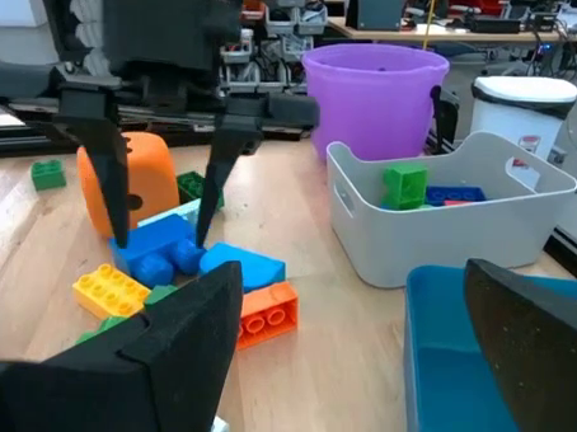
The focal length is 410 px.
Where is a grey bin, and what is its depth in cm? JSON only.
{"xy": [497, 229], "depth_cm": 32.4}
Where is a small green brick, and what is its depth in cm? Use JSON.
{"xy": [46, 170], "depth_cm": 47.0}
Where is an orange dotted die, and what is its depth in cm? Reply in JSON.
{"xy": [153, 197], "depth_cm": 38.4}
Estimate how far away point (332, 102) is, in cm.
47.5
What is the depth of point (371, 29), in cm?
205.0
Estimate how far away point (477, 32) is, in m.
2.217
